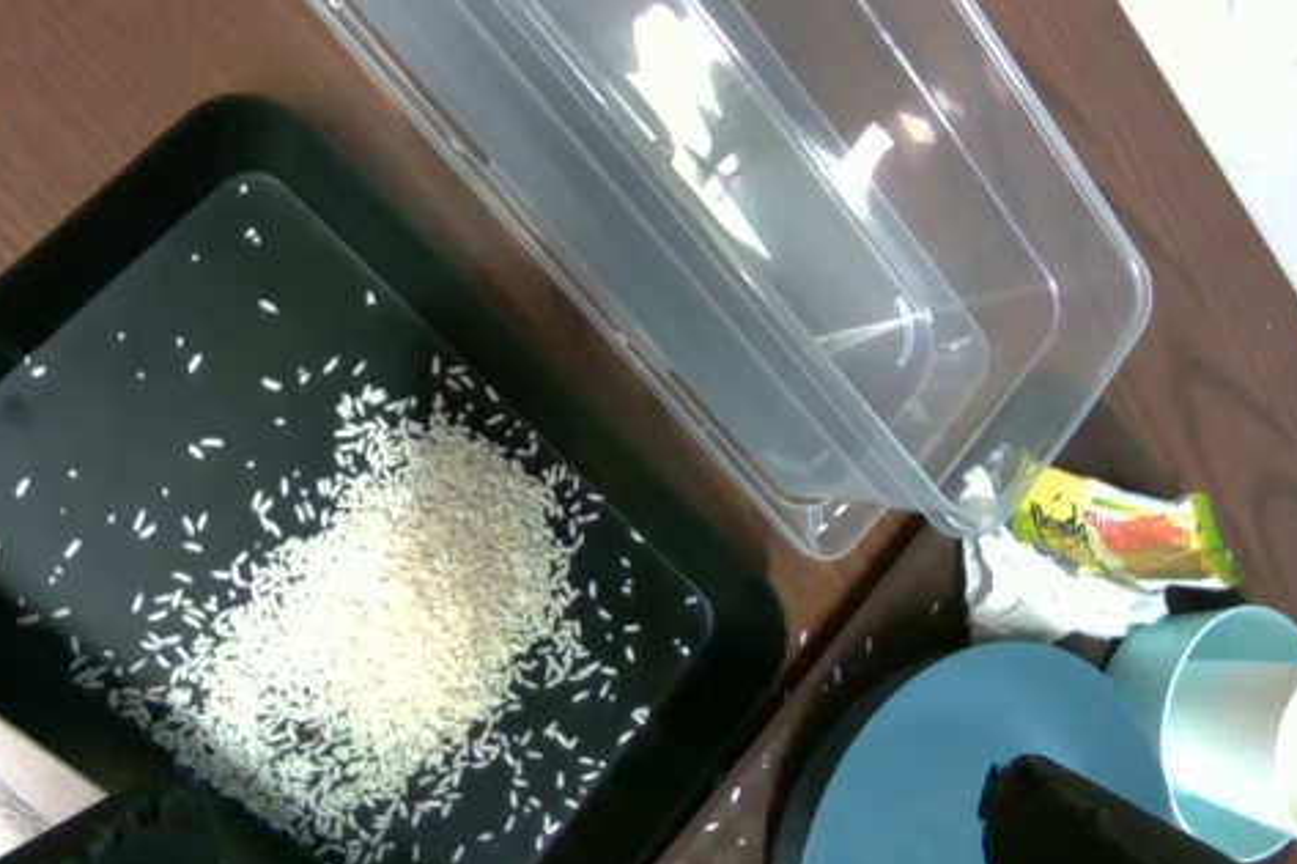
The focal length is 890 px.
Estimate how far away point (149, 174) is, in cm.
28.2
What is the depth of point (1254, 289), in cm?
50.0
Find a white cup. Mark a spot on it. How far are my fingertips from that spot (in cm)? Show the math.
Where the fingertips would meet: at (584, 811), depth ≈ 9.5 cm
White cup: at (1279, 728), depth ≈ 36.2 cm
Ahead = object depth − fingertip depth = 36.2 − 9.5 = 26.7 cm
Right of the fingertips ≈ 28.3 cm
Down from the fingertips ≈ 6.2 cm
Total distance = √(ahead² + right² + down²) = √(26.7² + 28.3² + 6.2²) = 39.4 cm
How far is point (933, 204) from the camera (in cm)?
35.6
